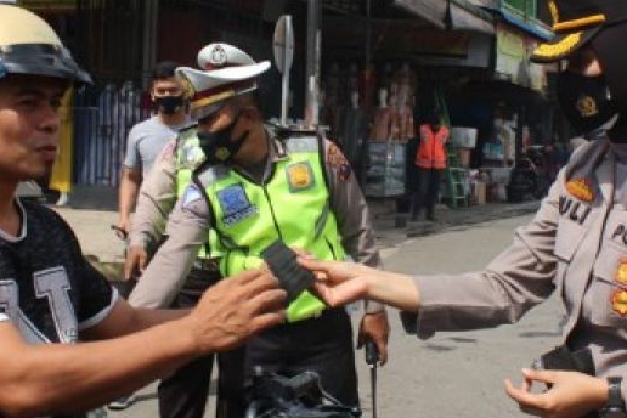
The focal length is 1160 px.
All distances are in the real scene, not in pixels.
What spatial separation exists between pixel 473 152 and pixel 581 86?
78.5 ft

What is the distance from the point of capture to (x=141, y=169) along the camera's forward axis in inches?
306

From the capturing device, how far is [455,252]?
15010 millimetres

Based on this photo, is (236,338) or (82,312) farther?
(82,312)

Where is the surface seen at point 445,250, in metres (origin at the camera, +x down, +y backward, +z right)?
(0.55, -15.16, 1.73)

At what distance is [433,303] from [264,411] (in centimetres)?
47

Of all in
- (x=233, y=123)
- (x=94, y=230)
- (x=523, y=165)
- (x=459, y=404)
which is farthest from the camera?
(x=523, y=165)

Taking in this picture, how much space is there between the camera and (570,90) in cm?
244

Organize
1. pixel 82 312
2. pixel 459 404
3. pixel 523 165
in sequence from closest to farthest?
pixel 82 312 → pixel 459 404 → pixel 523 165

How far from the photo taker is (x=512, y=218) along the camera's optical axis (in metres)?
21.1

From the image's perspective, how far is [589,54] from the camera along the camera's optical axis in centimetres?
239

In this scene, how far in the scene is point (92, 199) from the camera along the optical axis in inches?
630

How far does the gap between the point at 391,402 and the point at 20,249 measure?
5107 millimetres

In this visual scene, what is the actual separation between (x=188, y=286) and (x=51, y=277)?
2620 mm

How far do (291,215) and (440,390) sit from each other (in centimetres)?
367

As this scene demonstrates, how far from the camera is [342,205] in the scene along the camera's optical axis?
4.42 metres

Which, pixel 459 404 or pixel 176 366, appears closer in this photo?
pixel 176 366

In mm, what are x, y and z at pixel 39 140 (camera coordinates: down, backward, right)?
(-140, -2363, -554)

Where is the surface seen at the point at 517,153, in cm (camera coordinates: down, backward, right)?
(-137, -2836, 504)

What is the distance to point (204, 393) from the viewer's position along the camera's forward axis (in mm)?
4737

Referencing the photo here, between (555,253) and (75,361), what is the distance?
108cm

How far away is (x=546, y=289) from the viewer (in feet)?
9.08

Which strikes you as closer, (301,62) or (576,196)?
(576,196)
